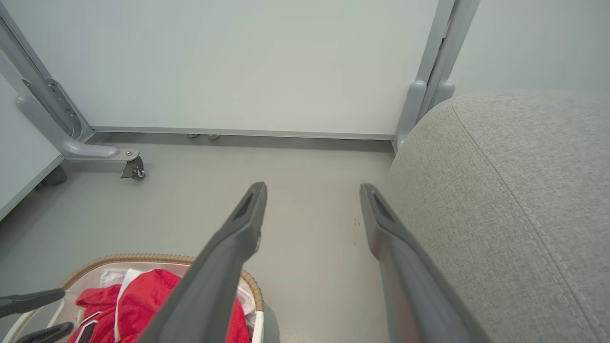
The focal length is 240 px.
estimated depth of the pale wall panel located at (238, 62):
54.3 cm.
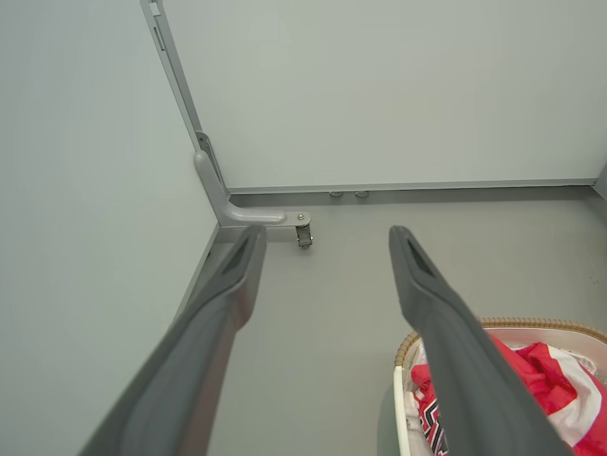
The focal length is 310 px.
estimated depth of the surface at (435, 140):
66.5 cm.
